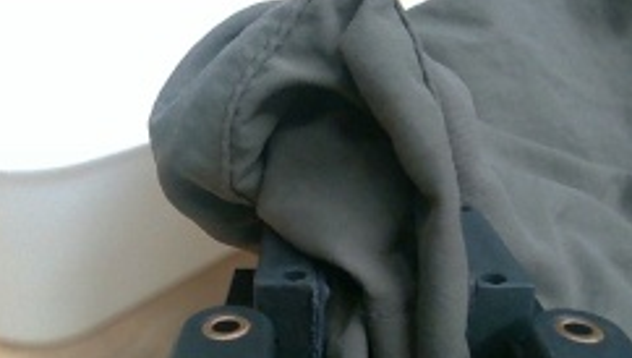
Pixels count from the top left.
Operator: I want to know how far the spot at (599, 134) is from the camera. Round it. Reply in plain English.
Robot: It's roughly 7 inches from the lens.
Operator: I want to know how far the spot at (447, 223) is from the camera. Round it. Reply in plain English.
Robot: It's roughly 3 inches from the lens.
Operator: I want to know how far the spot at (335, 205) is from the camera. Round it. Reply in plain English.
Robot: It's roughly 3 inches from the lens.
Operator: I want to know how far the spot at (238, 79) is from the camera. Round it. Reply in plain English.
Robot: It's roughly 4 inches from the lens.
